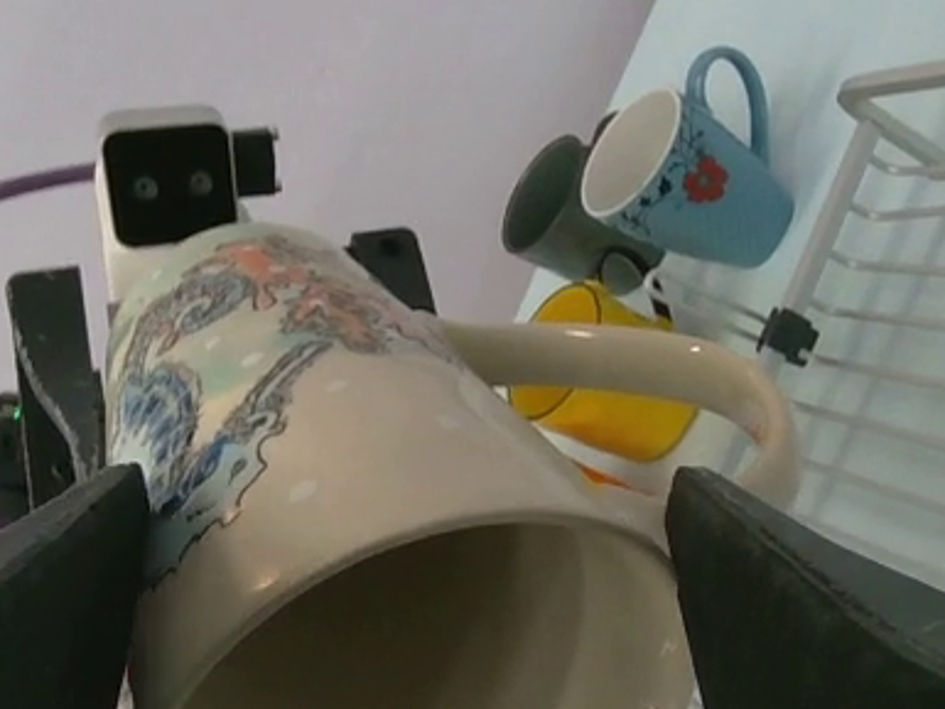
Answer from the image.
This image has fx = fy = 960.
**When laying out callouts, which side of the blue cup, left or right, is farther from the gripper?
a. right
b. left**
a

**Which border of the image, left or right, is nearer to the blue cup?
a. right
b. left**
a

